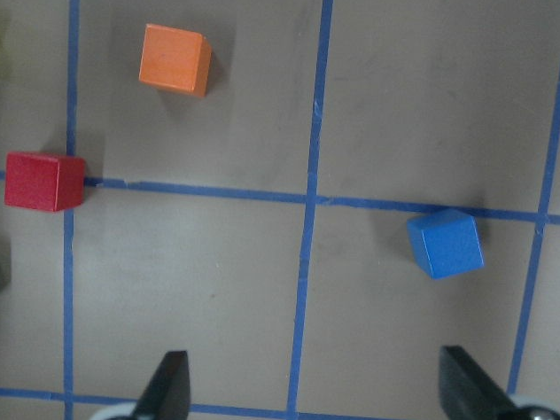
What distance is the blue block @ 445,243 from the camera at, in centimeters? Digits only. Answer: 36.9
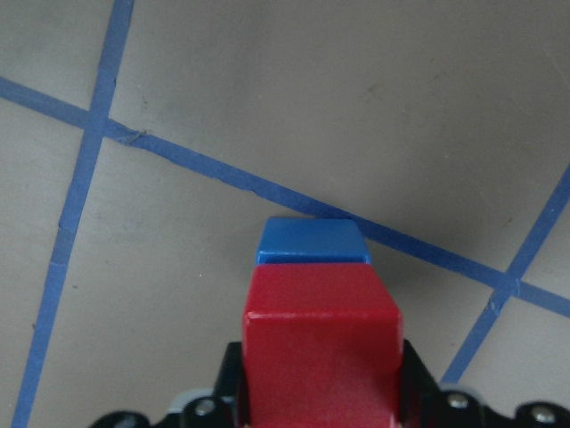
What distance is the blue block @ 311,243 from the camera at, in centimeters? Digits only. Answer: 18.3
